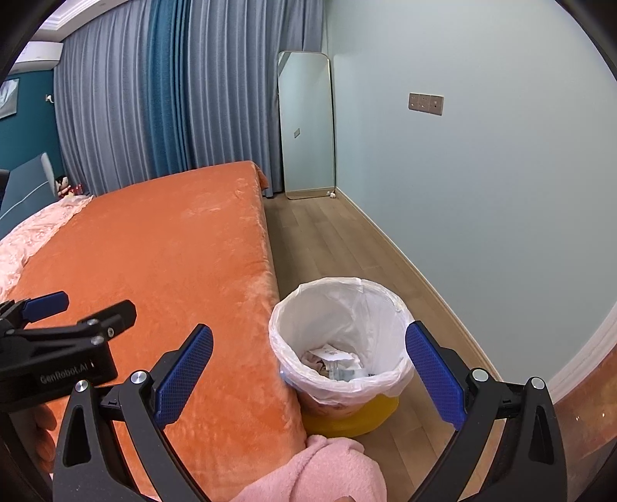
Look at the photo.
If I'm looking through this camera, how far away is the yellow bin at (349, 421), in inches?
18.2 in
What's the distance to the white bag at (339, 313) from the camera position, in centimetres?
52.5 cm
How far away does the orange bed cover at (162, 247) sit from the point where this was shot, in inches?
26.0 in
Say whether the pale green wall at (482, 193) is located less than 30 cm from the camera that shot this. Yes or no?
no
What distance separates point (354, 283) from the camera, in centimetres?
48.7 cm
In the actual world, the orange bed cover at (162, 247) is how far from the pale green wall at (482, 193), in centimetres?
114.7 cm
